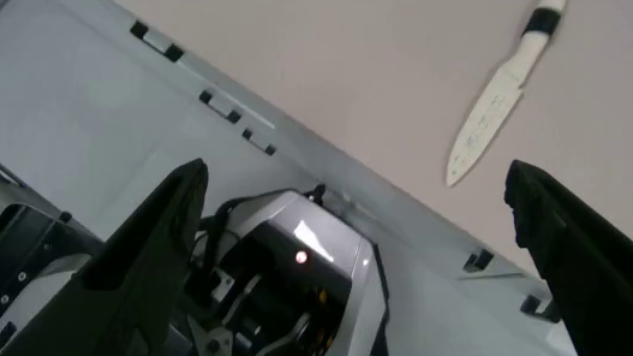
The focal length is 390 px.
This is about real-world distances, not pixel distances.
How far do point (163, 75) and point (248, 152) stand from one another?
42.0 centimetres

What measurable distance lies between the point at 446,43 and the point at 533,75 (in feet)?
0.255

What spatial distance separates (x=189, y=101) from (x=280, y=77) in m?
1.024

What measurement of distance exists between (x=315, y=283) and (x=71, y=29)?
1.319 metres

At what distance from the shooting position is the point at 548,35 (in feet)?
1.030

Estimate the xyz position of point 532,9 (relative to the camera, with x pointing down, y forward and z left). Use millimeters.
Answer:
(-145, 327, -186)

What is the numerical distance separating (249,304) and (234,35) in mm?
780

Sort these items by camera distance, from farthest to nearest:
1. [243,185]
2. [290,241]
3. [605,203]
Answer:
[243,185] > [290,241] > [605,203]

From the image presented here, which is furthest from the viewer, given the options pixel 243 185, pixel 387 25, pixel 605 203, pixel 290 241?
pixel 243 185

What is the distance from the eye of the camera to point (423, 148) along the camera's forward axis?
328 mm

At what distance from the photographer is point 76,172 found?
1.388m

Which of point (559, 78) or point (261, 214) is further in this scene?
point (261, 214)

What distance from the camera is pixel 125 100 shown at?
54.11 inches

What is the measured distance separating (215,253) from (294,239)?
223mm

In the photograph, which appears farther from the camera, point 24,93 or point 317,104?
point 24,93

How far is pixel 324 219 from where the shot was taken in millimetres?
994

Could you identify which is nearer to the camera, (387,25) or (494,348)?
(387,25)

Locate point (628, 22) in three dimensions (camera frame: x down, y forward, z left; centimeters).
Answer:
(-12.8, 30.7, -25.5)

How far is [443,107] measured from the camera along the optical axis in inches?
13.00

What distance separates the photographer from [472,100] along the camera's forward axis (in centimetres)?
32.5

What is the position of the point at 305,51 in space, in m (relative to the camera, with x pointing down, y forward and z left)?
(-0.121, 0.374, 0.010)

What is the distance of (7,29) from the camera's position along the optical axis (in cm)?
153.8

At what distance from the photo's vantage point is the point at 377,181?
34.3 cm
